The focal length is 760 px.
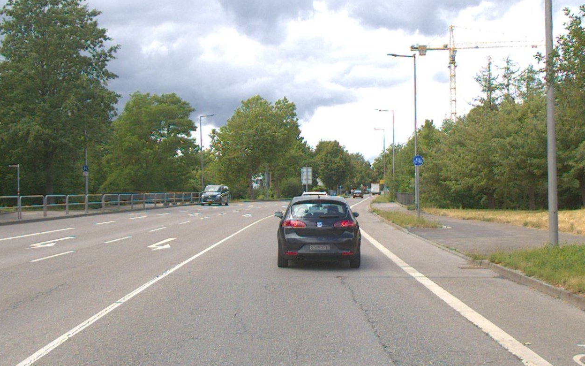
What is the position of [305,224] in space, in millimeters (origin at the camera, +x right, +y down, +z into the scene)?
(253, 762, 14749)

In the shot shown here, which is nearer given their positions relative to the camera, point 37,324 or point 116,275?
point 37,324

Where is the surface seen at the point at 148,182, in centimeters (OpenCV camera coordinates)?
(-1465, -3, 7764)

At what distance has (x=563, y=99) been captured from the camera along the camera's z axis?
923 cm

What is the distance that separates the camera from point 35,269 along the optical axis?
15.1 meters

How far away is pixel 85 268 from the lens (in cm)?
1542

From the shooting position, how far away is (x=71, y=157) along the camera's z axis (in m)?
48.6

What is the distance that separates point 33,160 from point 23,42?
30.6 ft

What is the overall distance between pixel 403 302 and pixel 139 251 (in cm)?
1078

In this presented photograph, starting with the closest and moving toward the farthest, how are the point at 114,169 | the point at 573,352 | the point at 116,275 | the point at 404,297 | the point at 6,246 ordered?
1. the point at 573,352
2. the point at 404,297
3. the point at 116,275
4. the point at 6,246
5. the point at 114,169

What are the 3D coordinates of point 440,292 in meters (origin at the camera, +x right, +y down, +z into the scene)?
(2.31, 1.62, 11.71)

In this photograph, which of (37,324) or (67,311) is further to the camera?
(67,311)

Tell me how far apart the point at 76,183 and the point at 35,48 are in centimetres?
1263

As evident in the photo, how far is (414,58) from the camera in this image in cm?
5140

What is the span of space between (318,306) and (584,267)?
15.1ft

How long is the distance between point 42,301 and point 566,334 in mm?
6874

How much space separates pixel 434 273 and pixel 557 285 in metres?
3.44

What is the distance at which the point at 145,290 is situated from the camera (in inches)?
467

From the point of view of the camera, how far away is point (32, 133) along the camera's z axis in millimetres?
46759

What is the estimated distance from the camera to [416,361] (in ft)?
22.7

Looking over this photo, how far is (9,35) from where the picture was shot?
2082 inches

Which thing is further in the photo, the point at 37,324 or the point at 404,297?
the point at 404,297

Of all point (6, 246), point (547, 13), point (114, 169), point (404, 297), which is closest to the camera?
point (404, 297)
